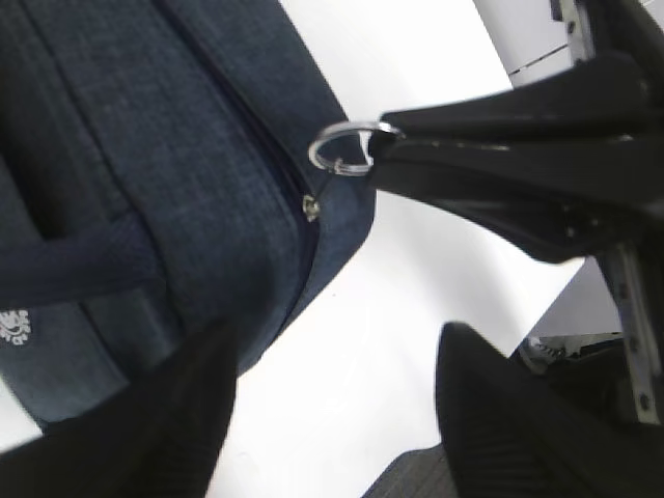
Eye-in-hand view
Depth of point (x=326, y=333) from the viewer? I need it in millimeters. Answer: Roughly 412 mm.
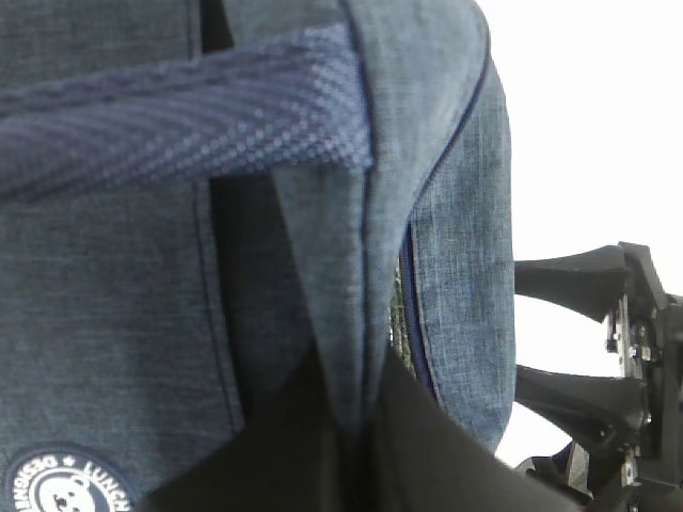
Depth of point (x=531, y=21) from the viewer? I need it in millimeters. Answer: Roughly 469 mm.
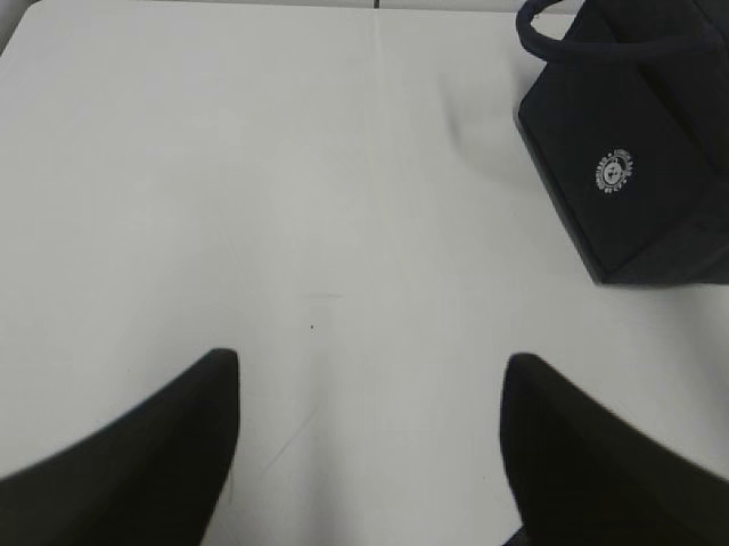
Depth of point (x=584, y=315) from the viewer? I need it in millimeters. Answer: Roughly 431 mm.
